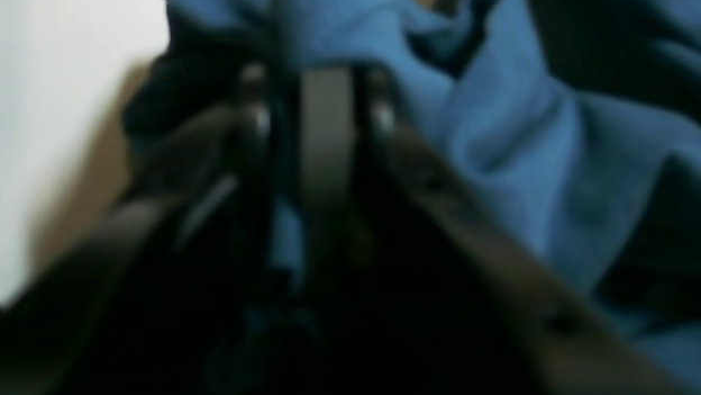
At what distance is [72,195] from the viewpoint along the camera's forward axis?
0.190m

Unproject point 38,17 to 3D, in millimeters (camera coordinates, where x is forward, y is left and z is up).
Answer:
(193, 106, 61)

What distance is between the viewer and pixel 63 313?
0.205 ft

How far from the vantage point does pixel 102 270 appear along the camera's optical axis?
0.225 feet

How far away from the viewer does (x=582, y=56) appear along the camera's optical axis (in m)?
0.187

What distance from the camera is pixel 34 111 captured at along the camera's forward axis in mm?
190

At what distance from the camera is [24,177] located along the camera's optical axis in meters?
0.188

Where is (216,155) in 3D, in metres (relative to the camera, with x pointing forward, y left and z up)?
(0.091, 0.020, 0.006)

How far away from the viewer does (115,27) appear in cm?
19.8

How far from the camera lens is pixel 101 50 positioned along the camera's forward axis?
0.644 feet

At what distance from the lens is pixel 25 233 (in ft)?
0.612
